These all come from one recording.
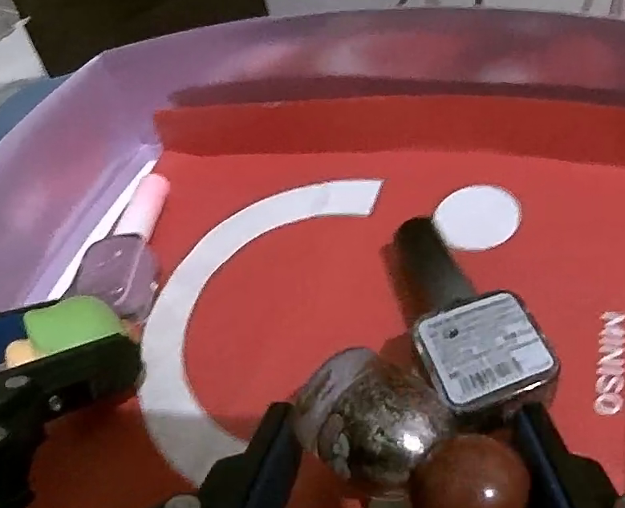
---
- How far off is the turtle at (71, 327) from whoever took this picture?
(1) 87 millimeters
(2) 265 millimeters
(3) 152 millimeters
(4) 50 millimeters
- 3
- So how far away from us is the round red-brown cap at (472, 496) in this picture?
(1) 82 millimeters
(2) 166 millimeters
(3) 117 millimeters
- 1
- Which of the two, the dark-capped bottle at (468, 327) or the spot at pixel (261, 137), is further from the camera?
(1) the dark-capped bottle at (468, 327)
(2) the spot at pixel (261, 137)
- 2
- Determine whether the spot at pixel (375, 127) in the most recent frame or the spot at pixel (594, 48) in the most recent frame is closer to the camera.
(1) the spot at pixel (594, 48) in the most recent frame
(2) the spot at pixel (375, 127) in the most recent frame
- 1
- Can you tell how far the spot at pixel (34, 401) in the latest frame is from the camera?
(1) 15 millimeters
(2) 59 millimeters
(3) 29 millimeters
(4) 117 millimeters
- 4
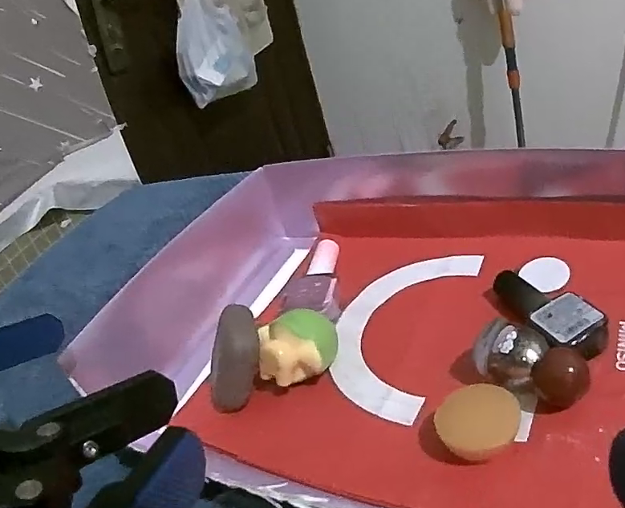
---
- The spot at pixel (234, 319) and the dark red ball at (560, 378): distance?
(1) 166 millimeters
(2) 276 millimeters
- 1
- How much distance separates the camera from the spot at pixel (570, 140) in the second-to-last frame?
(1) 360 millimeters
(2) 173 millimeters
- 2
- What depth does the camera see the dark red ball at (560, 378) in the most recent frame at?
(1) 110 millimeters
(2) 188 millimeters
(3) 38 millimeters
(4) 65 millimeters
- 2
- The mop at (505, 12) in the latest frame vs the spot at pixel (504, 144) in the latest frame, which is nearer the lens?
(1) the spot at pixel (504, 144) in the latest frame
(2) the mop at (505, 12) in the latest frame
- 2
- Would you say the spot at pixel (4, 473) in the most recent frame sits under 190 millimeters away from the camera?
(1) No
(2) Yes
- 2
